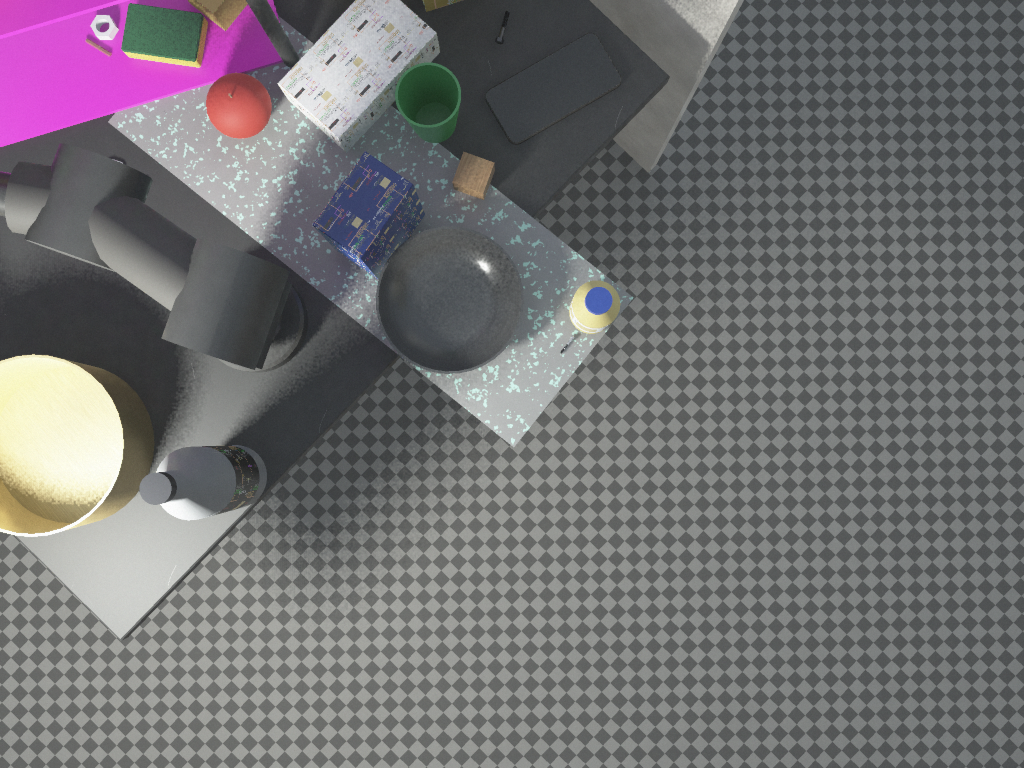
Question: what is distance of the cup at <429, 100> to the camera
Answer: 1.35 meters

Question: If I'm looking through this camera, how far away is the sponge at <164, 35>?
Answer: 1.33 meters

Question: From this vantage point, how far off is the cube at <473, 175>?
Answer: 1.32 meters

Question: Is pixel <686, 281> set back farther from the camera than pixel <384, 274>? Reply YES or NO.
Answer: YES

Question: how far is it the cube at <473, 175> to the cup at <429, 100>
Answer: 0.12 meters

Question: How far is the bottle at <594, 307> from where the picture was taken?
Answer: 1.23 meters

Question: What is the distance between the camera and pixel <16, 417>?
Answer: 1.34 meters

